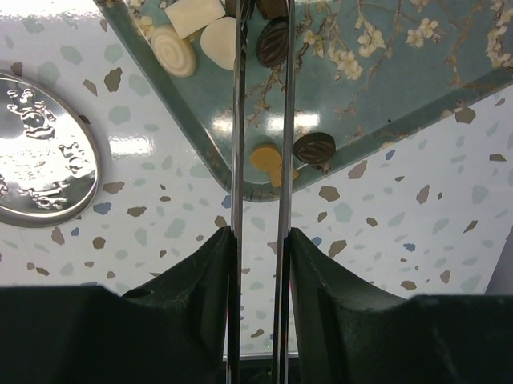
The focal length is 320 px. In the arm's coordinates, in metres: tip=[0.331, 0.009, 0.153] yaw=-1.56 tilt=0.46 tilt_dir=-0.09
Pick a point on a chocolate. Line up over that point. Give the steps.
Chocolate: at (314, 148)
Spot straight below the gripper: (253, 157)
Offset right in the picture ≈ 0.051 m
Offset up in the picture ≈ 0.007 m
Picture right, in the arm's axes = (cos(yaw), sin(yaw)) = (cos(-1.56), sin(-1.56)) = (0.011, -1.000)
Picture up, in the arm's axes = (-sin(yaw), cos(yaw)) = (1.000, 0.011)
Move = offset right × picture right + offset up × picture up = 0.051 × (0.011, -1.000) + 0.007 × (1.000, 0.011) = (0.008, -0.051) m
Goal = tip + move = (0.331, 0.009) + (0.008, -0.051) = (0.339, -0.042) m
Distance to move = √(0.008² + (-0.051)²) = 0.052 m
Lined up already (within 0.02 m)? 0.052 ≥ 0.02, so no
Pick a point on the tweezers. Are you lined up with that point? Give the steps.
Tweezers: at (285, 195)
Spot straight below the gripper: (253, 157)
Offset right in the picture ≈ 0.013 m
Offset up in the picture ≈ 0.018 m (as if seen from straight overhead; perspective puts the point's pixel below the landing spot)
Picture right, in the arm's axes = (cos(yaw), sin(yaw)) = (cos(-1.56), sin(-1.56)) = (0.011, -1.000)
Picture up, in the arm's axes = (-sin(yaw), cos(yaw)) = (1.000, 0.011)
Move = offset right × picture right + offset up × picture up = 0.013 × (0.011, -1.000) + 0.018 × (1.000, 0.011) = (0.018, -0.013) m
Goal = tip + move = (0.331, 0.009) + (0.018, -0.013) = (0.349, -0.004) m
Distance to move = √(0.018² + (-0.013)²) = 0.022 m
Lined up (within 0.02 m)? 0.022 ≥ 0.02, so no
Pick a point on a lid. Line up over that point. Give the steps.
Lid: at (49, 155)
Spot straight below the gripper: (253, 157)
Offset right in the picture ≈ -0.177 m
Offset up in the picture ≈ 0.000 m
Picture right, in the arm's axes = (cos(yaw), sin(yaw)) = (cos(-1.56), sin(-1.56)) = (0.011, -1.000)
Picture up, in the arm's axes = (-sin(yaw), cos(yaw)) = (1.000, 0.011)
Move = offset right × picture right + offset up × picture up = -0.177 × (0.011, -1.000) + 0.000 × (1.000, 0.011) = (-0.002, 0.177) m
Goal = tip + move = (0.331, 0.009) + (-0.002, 0.177) = (0.329, 0.186) m
Distance to move = √((-0.002)² + 0.177²) = 0.177 m
Lined up already (within 0.02 m)? 0.177 ≥ 0.02, so no
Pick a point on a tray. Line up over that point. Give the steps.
Tray: at (421, 70)
Spot straight below the gripper: (253, 157)
Offset right in the picture ≈ 0.136 m
Offset up in the picture ≈ 0.069 m
Picture right, in the arm's axes = (cos(yaw), sin(yaw)) = (cos(-1.56), sin(-1.56)) = (0.011, -1.000)
Picture up, in the arm's axes = (-sin(yaw), cos(yaw)) = (1.000, 0.011)
Move = offset right × picture right + offset up × picture up = 0.136 × (0.011, -1.000) + 0.069 × (1.000, 0.011) = (0.070, -0.135) m
Goal = tip + move = (0.331, 0.009) + (0.070, -0.135) = (0.401, -0.126) m
Distance to move = √(0.070² + (-0.135)²) = 0.152 m
Lined up already (within 0.02 m)? 0.152 ≥ 0.02, so no
